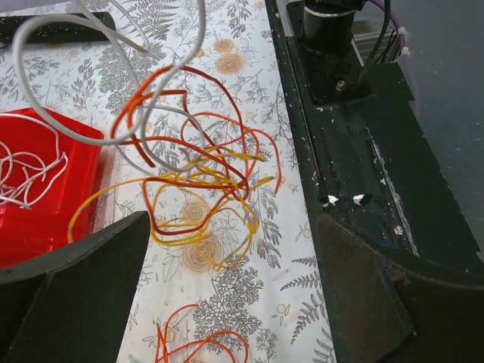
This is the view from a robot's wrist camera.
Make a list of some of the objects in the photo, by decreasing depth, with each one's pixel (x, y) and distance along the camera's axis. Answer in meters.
1. white cable: [18, 195]; 0.331 m
2. yellow cable: [206, 176]; 0.329 m
3. orange cable: [234, 184]; 0.317 m
4. red plastic bin: [25, 234]; 0.250 m

